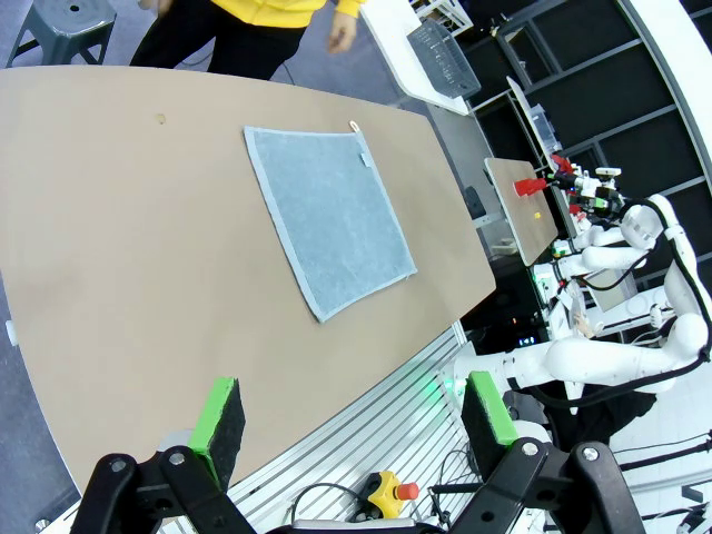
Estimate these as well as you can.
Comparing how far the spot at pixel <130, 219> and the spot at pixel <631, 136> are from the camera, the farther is the spot at pixel <631, 136>.
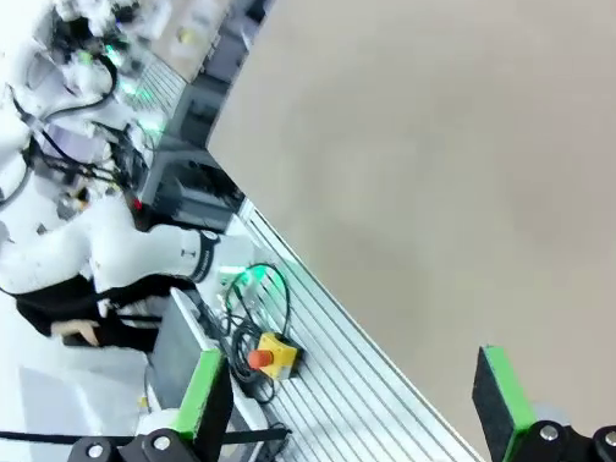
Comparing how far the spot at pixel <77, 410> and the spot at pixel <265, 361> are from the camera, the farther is the spot at pixel <77, 410>.
